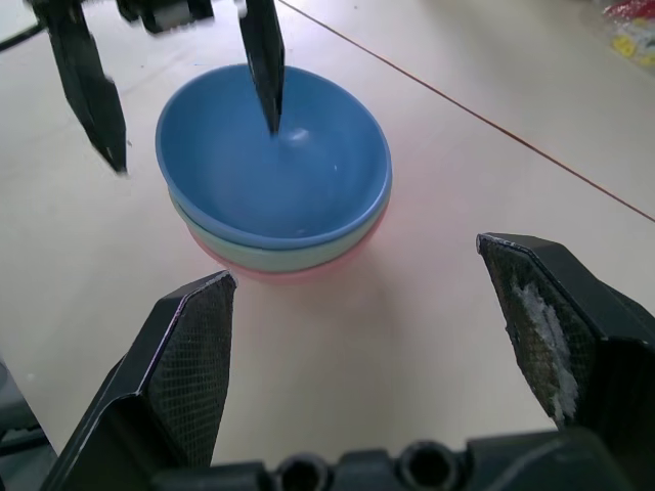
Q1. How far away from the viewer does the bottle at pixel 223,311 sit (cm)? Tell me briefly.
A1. I can't find the bottle in this picture.

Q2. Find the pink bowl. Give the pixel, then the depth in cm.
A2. 313,274, 23.6 centimetres

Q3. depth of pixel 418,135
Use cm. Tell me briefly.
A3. Somewhere near 34.3 centimetres.

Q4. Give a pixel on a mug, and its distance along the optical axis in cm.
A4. I don't see the mug anywhere in the frame.

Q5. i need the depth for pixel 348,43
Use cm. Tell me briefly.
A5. Close to 39.6 centimetres.

